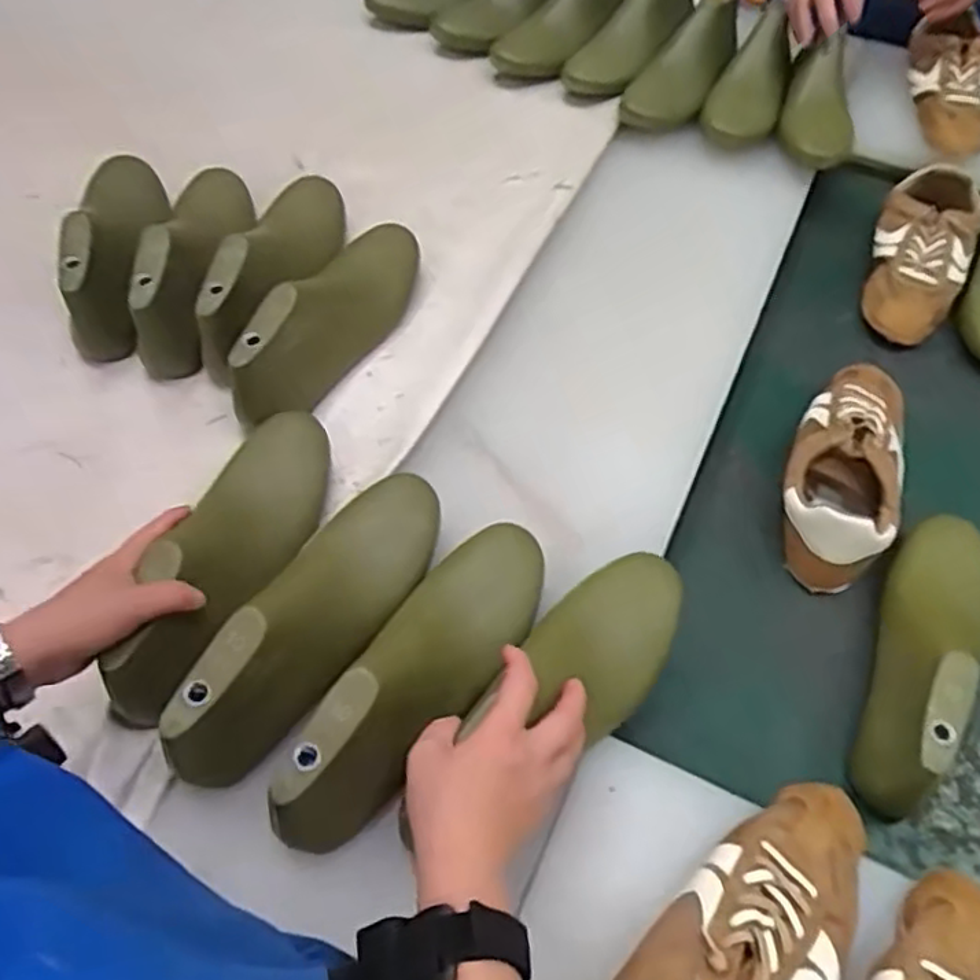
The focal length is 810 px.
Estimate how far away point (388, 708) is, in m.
0.513
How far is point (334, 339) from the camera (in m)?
0.692
